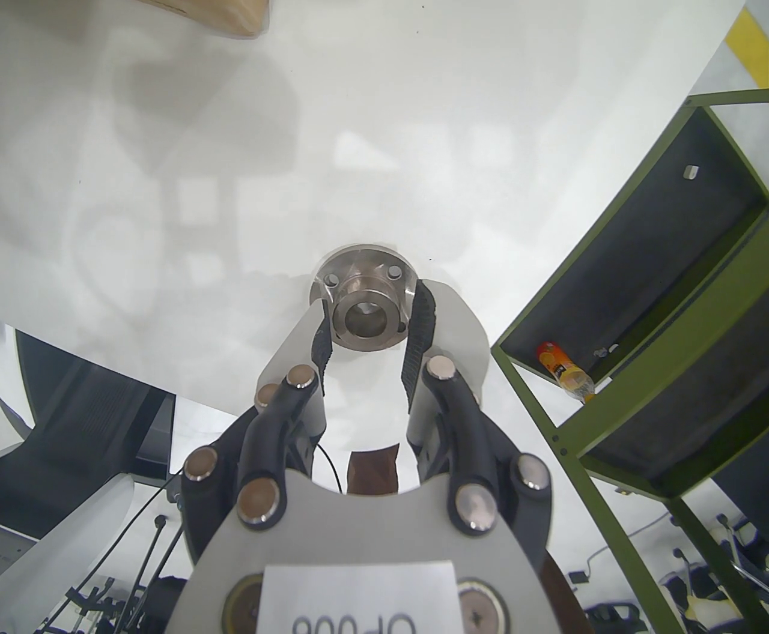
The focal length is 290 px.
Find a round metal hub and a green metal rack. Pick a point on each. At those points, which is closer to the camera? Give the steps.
Round metal hub: at (360, 282), depth ≈ 12.6 cm
Green metal rack: at (661, 337), depth ≈ 39.1 cm
Comparison: 12.6 < 39.1
Closer: round metal hub
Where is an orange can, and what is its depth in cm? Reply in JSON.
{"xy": [562, 363], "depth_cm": 68.9}
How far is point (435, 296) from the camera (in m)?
0.109
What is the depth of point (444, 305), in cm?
10.6
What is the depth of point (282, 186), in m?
0.123
